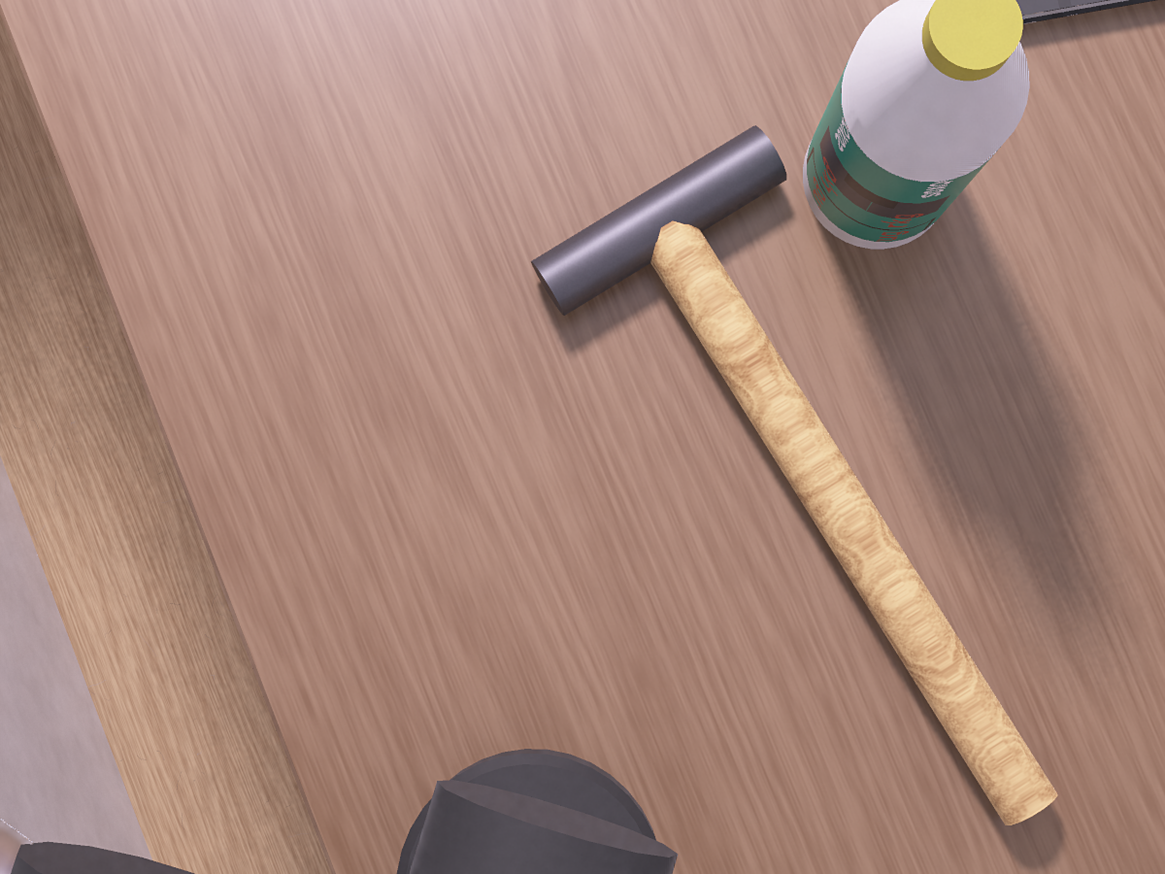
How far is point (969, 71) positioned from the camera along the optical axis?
0.594m

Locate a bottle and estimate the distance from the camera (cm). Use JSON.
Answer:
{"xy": [915, 117], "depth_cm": 63.3}

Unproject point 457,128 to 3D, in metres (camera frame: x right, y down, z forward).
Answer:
(-0.054, -0.132, 0.799)

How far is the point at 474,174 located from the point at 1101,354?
27.8 cm

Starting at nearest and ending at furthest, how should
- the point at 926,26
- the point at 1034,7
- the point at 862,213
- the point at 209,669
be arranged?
the point at 926,26 < the point at 862,213 < the point at 1034,7 < the point at 209,669

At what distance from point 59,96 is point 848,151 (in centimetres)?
34.4

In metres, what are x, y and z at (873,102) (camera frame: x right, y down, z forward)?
(0.101, -0.116, 0.644)

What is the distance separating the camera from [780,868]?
0.767 m

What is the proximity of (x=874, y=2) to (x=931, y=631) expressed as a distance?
27.2 cm

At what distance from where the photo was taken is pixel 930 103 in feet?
2.051

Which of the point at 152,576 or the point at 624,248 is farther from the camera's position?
the point at 152,576

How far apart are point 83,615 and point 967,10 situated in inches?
43.84

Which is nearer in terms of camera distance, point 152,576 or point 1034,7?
point 1034,7

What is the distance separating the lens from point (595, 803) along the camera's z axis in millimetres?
736

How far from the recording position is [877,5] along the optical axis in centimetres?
80.4

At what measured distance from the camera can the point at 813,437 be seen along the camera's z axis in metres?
0.760

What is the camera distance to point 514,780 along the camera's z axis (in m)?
0.737

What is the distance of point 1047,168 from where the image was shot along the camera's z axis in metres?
0.796
